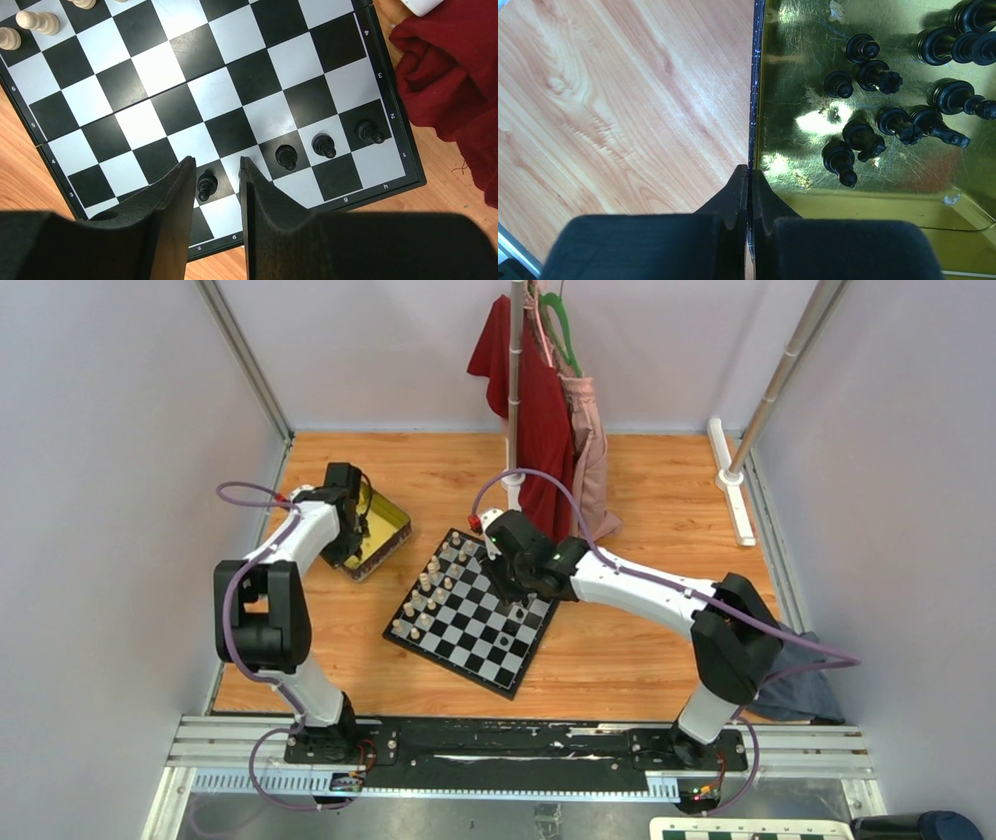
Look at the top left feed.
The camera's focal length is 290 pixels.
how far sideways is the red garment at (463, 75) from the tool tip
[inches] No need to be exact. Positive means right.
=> 6
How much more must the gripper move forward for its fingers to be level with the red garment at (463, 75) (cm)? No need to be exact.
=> 5
